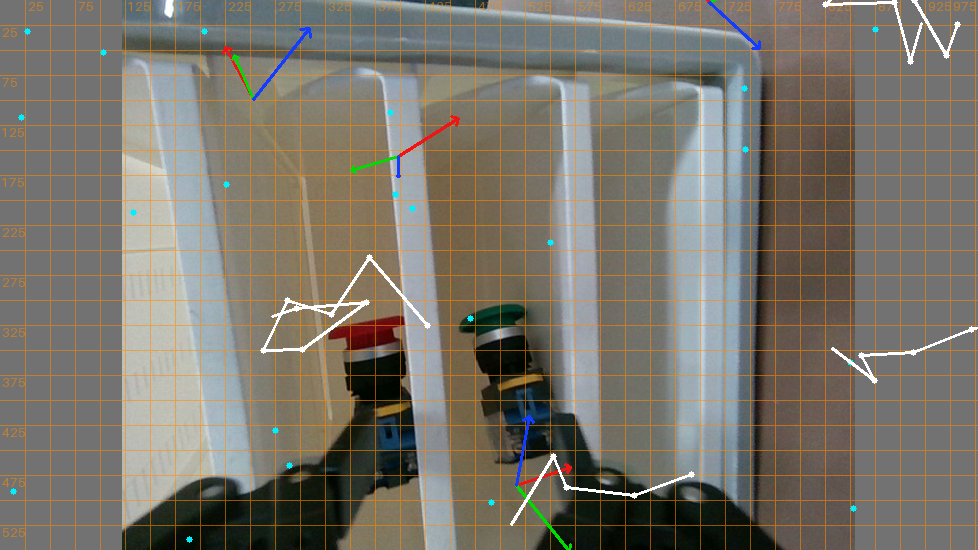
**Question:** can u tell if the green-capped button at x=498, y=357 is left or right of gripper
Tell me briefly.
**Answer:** Right.

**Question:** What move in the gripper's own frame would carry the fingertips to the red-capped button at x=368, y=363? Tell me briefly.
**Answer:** Should be 4.9 cm to the left, 1.8 cm up and 5.0 cm forward.

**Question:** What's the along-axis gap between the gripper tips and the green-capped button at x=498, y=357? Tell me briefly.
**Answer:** Approx. 6.7 cm.

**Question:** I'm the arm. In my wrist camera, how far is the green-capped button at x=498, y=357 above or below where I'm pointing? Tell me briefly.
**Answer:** The green-capped button at x=498, y=357 is 1.7 cm up.

